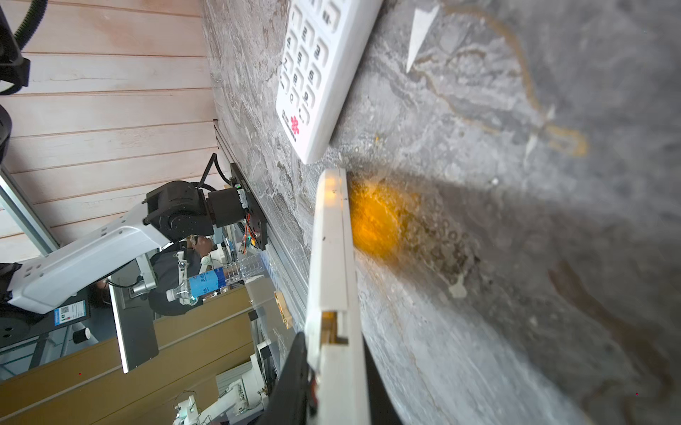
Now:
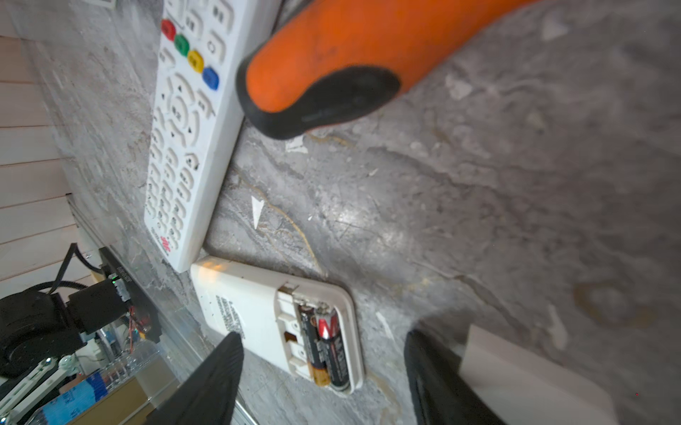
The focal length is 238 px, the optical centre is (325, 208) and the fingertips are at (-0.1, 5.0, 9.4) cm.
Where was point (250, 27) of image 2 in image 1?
out of view
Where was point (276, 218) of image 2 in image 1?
[457, 30]
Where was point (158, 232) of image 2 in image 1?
[288, 113]
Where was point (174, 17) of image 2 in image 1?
out of view
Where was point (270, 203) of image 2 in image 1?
[451, 5]
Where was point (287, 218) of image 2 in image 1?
[482, 20]
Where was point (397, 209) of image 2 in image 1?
out of view
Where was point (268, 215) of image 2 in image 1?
[440, 33]
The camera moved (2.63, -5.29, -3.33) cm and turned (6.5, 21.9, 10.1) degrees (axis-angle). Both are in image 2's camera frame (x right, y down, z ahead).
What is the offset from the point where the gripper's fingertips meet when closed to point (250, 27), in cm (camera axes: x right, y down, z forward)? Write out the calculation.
Match in image 1: out of view, so can't triangulate
Depth: about 8.1 cm
Right of the camera: about -2.5 cm
Down from the camera: about -5.8 cm
From the fingertips = (right, down, depth) - fingertips = (-2.5, -5.8, 8.1) - (-0.1, 5.0, 9.4) = (-2.4, -10.8, -1.3) cm
Between the fingers? no
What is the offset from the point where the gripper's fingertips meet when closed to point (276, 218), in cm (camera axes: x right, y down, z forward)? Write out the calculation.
Match in image 1: (457, 30)
Lens distortion: small
Corrected for the turn = (457, 30) rotated by (-6.5, -21.9, -10.1) degrees = (325, 74)
Parallax in y = 74 - 218 = -144 px
Pixels from centre = 74 - 208 = -134 px
Depth = (focal length * move down - pixels from centre * move ahead) / parallax = (238 * (-5.29) - (-134) * (-3.33)) / (-144) = (-1259.02 - 446.22) / (-144) = -1705.24 / (-144) = 11.8 cm
Right of the camera = (x - centre x) * depth / focal length = (276 - 325) * 11.8 / 238 = -2.4 cm
Down from the camera = (y - centre y) * depth / focal length = (218 - 208) * 11.8 / 238 = 0.5 cm
From the fingertips = (right, down, depth) - fingertips = (-2.4, 0.5, 11.8) - (-0.1, 5.0, 9.4) = (-2.3, -4.5, 2.4) cm
Between the fingers? no
